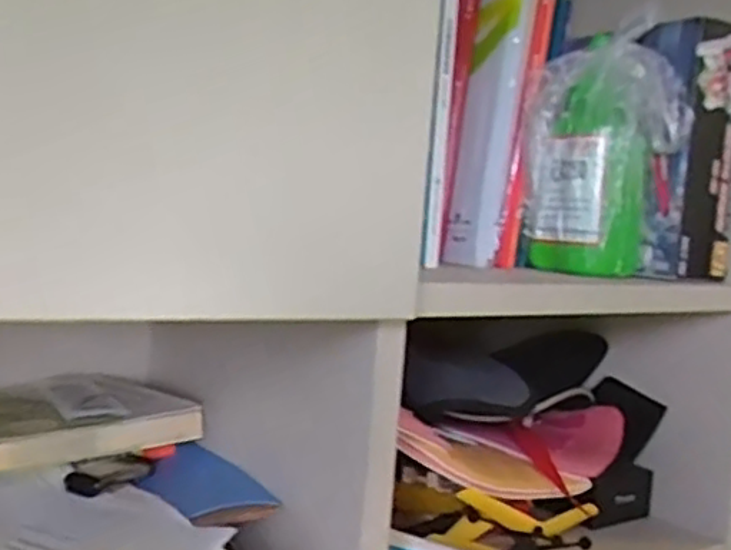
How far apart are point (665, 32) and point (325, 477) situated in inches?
15.51

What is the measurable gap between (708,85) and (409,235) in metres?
0.298

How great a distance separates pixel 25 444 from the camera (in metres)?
0.484

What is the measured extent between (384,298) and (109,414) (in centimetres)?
22.5

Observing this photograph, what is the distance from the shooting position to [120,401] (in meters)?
0.565

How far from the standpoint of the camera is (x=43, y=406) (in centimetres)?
55.2

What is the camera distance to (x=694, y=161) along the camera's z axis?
0.586 metres

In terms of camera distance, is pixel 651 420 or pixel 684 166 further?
pixel 651 420

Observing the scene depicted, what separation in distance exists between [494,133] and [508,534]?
0.924ft

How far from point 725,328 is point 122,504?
1.447ft

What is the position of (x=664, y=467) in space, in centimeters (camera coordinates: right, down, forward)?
(24.3, 15.6, 66.2)

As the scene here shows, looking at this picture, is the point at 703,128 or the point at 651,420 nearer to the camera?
the point at 703,128

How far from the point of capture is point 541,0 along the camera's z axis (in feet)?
1.983

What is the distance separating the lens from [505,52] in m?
0.596

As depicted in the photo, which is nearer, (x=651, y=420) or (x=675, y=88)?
(x=675, y=88)

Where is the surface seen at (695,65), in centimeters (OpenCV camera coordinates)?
(23.0, -14.6, 56.8)

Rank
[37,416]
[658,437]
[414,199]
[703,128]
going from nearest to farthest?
[414,199]
[37,416]
[703,128]
[658,437]

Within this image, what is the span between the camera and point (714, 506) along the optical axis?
61.9 centimetres

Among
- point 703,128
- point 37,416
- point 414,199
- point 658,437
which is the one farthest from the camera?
point 658,437

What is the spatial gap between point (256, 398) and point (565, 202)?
260mm

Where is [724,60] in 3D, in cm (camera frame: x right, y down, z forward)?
(24.9, -14.8, 56.4)

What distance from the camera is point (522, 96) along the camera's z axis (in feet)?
1.942

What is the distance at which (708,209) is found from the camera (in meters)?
0.600
